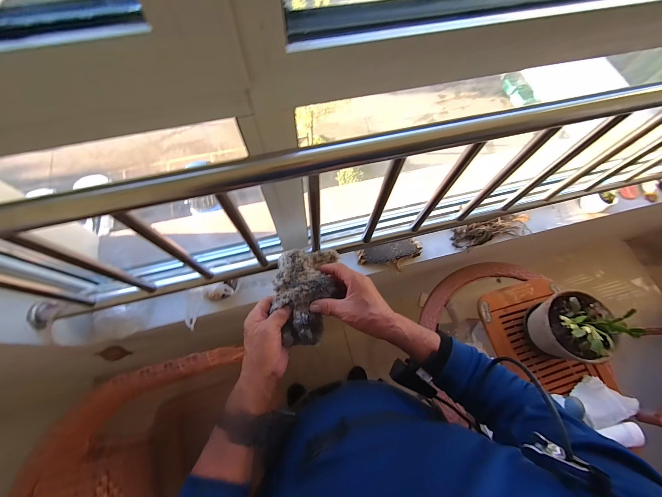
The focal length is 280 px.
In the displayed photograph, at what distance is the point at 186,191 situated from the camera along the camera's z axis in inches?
17.70

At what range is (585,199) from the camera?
936 millimetres

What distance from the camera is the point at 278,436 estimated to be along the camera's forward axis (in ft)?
1.24

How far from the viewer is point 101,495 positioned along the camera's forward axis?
0.73m

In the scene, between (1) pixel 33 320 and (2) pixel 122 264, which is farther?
(2) pixel 122 264

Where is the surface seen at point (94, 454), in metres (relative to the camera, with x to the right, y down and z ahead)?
(-0.622, 0.541, 0.739)

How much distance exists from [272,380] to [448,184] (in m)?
0.45

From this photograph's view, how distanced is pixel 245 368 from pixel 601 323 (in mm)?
847

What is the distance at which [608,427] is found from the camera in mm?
756

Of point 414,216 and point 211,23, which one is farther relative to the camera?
point 414,216

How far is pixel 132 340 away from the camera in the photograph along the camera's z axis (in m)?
0.86

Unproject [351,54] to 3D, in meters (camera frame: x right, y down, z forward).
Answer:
(0.042, -0.403, 0.585)

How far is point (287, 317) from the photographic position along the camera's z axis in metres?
0.43

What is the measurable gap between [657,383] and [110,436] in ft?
6.49

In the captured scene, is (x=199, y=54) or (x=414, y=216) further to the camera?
(x=414, y=216)

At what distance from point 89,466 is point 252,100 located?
983mm

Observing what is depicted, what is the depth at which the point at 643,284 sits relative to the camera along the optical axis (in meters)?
1.80

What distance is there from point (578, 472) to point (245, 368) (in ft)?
1.18

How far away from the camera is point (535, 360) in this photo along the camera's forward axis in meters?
0.83

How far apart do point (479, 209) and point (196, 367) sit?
0.90m

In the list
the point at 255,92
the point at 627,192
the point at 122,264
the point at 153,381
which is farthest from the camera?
the point at 627,192

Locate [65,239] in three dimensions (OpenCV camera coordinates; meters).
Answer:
(-0.714, -0.024, 0.757)

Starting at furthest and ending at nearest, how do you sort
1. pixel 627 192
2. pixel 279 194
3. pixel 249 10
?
pixel 627 192, pixel 279 194, pixel 249 10
